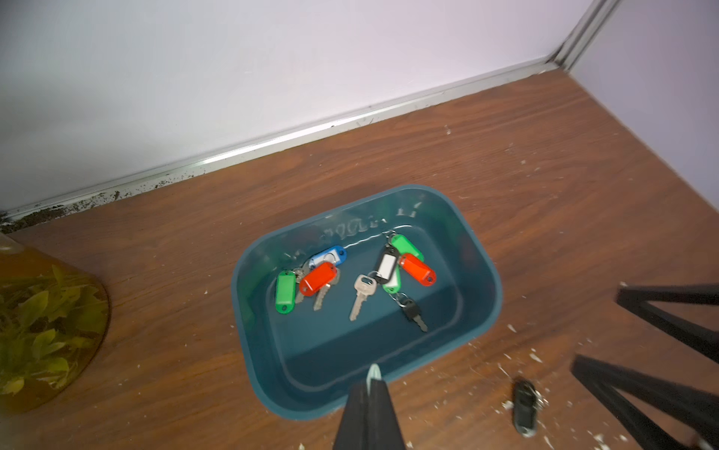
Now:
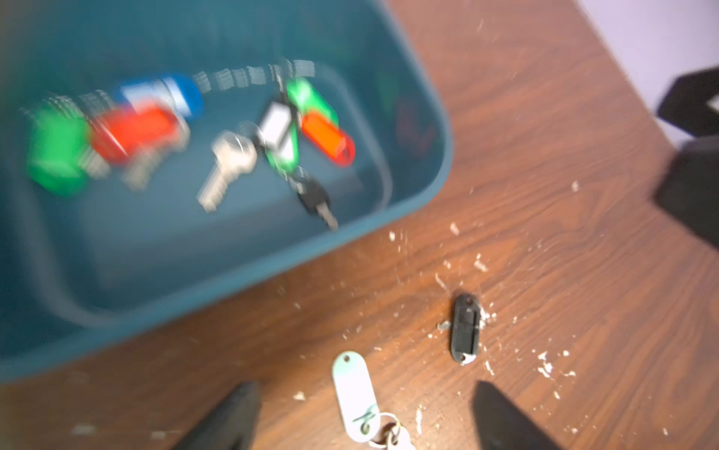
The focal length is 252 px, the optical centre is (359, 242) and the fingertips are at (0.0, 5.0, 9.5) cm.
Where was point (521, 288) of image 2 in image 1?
[574, 377]
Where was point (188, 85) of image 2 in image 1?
[341, 250]
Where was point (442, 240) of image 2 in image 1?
[502, 337]
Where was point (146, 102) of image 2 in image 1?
[322, 264]
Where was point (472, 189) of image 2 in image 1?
[524, 296]
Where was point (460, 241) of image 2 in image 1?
[517, 338]
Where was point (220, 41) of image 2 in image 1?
[358, 226]
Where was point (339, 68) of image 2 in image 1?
[423, 225]
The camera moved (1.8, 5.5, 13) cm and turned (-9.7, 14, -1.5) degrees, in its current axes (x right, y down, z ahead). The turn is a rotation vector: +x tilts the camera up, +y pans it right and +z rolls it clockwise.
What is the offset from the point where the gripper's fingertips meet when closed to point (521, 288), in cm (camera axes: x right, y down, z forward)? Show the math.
Same point in image 1: (574, 377)
Lens distortion: small
Without the rotation = (574, 377) rotated by (9.7, -14, 1.5) degrees = (473, 315)
Disparity in x = 473 - 521 = -48 px
Pixels from centre = 473 - 359 = 114 px
Depth = (focal length * move right - pixels from centre * move ahead) / disparity = (252 * 1.8 - 114 * 13) / (-48) = (453.6 - 1482) / (-48) = -1028.4 / (-48) = 21.4 cm
Right of the camera ≈ 13.7 cm
Down from the camera ≈ 3.7 cm
From the fingertips = (right, down, depth) - fingertips = (13.7, 3.7, 21.4) - (0.0, 5.0, 9.5) = (13.7, -1.3, 11.9) cm
Between the fingers? no
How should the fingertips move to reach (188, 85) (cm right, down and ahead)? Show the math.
Same point in image 1: (341, 250)
Lens distortion: small, but non-square pixels can throw off triangulation
Estimated depth ≈ 17.6 cm
Right of the camera ≈ -12.0 cm
Down from the camera ≈ -10.3 cm
From the fingertips = (right, down, depth) - fingertips = (-12.0, -10.3, 17.6) - (0.0, 5.0, 9.5) = (-12.0, -15.3, 8.1) cm
Between the fingers? no
